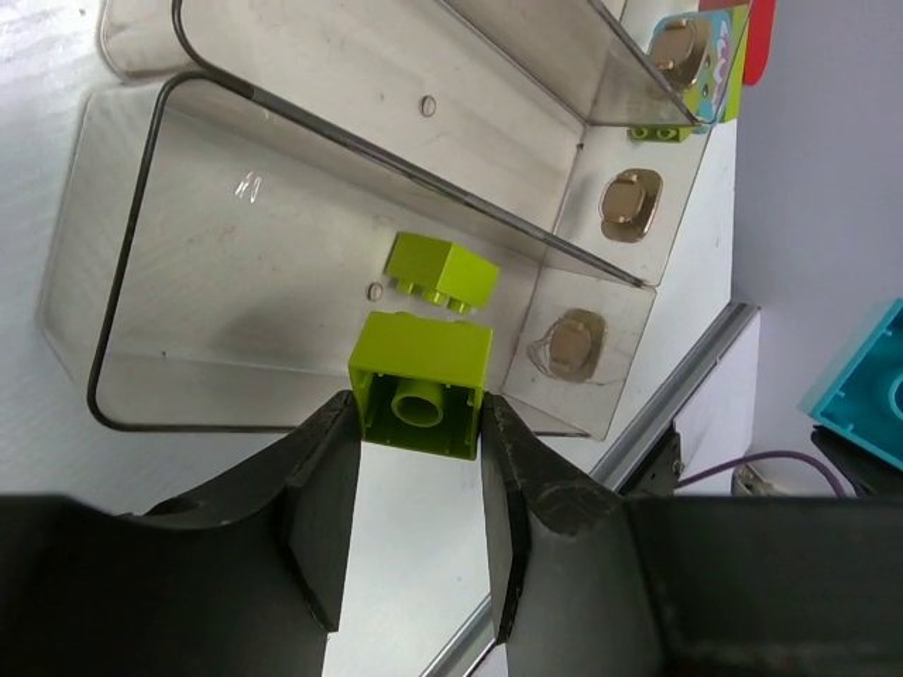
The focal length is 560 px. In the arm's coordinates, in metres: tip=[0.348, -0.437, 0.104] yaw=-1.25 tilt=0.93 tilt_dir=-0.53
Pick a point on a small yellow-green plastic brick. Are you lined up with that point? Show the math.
Small yellow-green plastic brick: pixel (433, 268)
Where the gripper would land if lowered straight down: (421, 405)
Offset right in the image ~ 0.056 m
Offset up in the image ~ 0.023 m
Image right, in the arm's axes = (cos(yaw), sin(yaw)) = (cos(-1.25), sin(-1.25)) = (0.315, -0.949)
Image up, in the arm's axes = (-sin(yaw), cos(yaw)) = (0.949, 0.315)
Move = offset right * image right + offset up * image up = 0.056 * (0.315, -0.949) + 0.023 * (0.949, 0.315) = (0.039, -0.046) m
New position = tip + move = (0.348, -0.437) + (0.039, -0.046) = (0.387, -0.483) m
Distance to move = sqrt(0.039**2 + (-0.046)**2) = 0.060 m
Lined up (within 0.02 m)? 0.060 >= 0.02, so no
